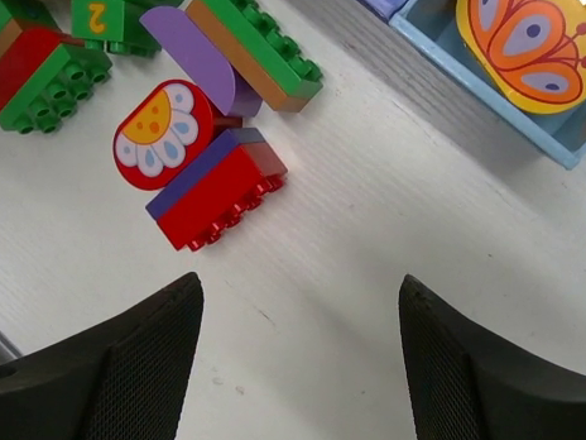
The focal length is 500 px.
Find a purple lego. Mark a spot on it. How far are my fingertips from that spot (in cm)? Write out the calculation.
Where the fingertips would meet: at (298, 286), depth ≈ 14.9 cm
Purple lego: at (169, 24), depth ≈ 23.0 cm
Ahead = object depth − fingertip depth = 23.0 − 14.9 = 8.1 cm
Right of the fingertips ≈ -6.4 cm
Down from the fingertips ≈ -11.3 cm
Total distance = √(ahead² + right² + down²) = √(8.1² + (-6.4)² + (-11.3)²) = 15.3 cm
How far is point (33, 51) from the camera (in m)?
0.256
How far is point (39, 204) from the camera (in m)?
0.315
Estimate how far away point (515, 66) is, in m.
0.185
